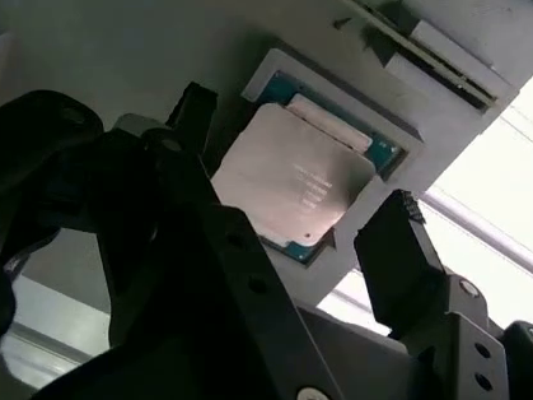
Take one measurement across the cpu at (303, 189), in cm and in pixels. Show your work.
Physical span ≈ 4.4 cm
Edges: (235, 139), (342, 218)
Span in the image = sqrt((342 - 235)^2 + (218 - 139)^2) = 133 px
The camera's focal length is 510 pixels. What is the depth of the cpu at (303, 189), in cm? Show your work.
Depth = focal length * physical span / span in the image = 510 * 4.4 / 133 = 16.9 cm
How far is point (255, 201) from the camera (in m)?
0.164
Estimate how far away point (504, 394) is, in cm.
8.7
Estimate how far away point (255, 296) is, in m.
0.077
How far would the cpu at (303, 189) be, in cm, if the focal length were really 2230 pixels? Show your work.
Depth = focal length * physical span / span in the image = 2230 * 4.4 / 133 = 73.8 cm
